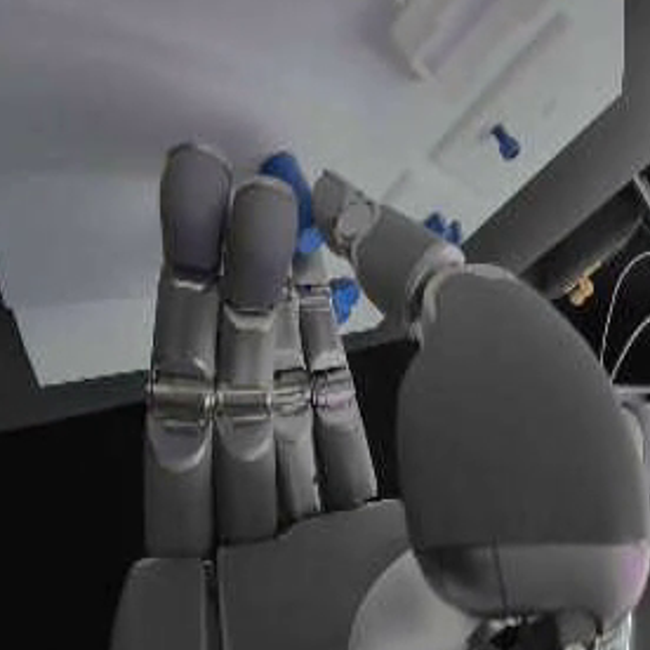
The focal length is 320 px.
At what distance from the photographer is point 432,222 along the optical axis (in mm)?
232

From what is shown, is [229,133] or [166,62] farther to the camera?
[229,133]

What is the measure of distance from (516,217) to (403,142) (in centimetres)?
28.2

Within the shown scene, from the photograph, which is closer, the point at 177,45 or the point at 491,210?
the point at 177,45

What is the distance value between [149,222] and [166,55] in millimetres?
69

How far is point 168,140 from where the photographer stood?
0.115m

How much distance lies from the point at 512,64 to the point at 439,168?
0.074 m

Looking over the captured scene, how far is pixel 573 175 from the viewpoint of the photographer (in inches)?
12.15

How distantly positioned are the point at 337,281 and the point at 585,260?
1403 mm

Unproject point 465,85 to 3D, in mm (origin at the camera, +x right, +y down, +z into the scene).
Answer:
(73, -106, 142)

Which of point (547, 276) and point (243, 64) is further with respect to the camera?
point (547, 276)

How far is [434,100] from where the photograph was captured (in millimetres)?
148

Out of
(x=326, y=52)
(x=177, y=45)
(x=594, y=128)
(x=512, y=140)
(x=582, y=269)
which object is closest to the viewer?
(x=177, y=45)

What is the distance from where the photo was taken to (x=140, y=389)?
0.286 m

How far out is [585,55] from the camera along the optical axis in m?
0.134

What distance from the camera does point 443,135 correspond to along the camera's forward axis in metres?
0.173

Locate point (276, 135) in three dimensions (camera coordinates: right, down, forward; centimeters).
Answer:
(-2.4, -6.9, 13.5)

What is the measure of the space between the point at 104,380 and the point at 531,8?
14.34 inches

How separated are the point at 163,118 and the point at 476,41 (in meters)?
0.144

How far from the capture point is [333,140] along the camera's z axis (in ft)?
0.491

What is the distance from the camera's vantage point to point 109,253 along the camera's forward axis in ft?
0.468

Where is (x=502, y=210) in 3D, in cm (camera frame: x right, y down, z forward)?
(20.4, -10.8, 32.0)

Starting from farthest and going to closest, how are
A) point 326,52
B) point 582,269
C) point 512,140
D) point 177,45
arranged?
point 582,269
point 512,140
point 326,52
point 177,45
